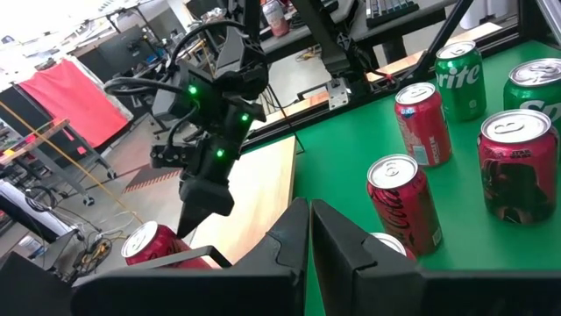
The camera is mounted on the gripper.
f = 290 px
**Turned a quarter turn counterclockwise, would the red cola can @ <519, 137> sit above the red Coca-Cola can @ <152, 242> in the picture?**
yes

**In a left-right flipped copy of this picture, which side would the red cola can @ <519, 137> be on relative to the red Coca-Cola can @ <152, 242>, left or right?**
left

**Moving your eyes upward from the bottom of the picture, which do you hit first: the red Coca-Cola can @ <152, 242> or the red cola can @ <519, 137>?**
the red Coca-Cola can

